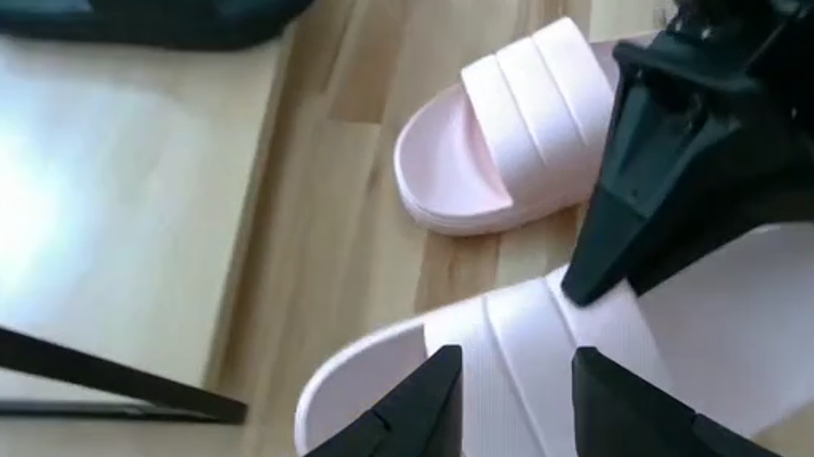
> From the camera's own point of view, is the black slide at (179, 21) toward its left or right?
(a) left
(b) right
a
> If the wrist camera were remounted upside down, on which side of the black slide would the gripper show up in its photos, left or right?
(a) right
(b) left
b
